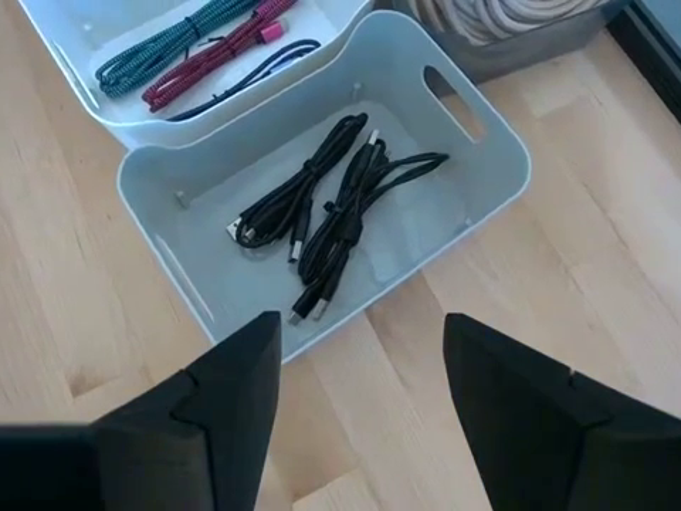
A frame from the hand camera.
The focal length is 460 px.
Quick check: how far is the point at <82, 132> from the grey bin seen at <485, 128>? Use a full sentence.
Going straight from the point at <82, 132> to the grey bin seen at <485, 128> covers 10.9 inches.
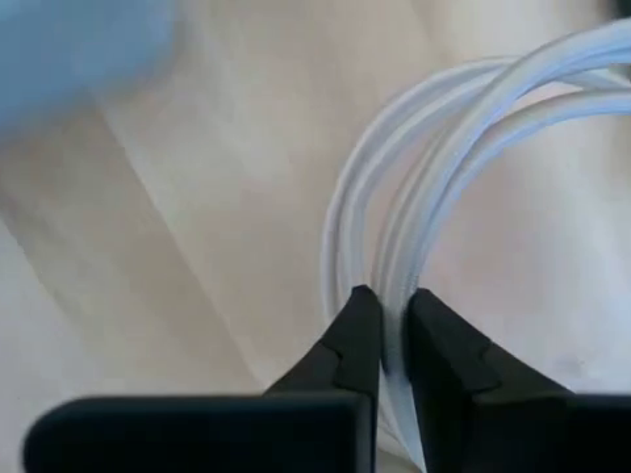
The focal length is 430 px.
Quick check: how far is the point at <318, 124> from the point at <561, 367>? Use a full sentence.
Going straight from the point at <318, 124> to the point at <561, 367> covers 6.9 inches.
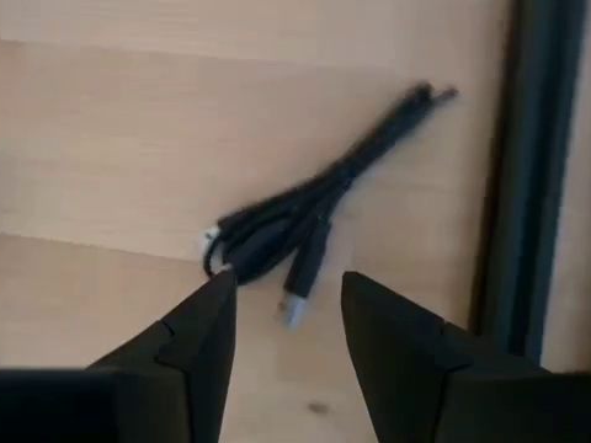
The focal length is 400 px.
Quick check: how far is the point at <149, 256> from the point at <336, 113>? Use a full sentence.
Going straight from the point at <149, 256> to the point at <336, 113> covers 4.3 inches.
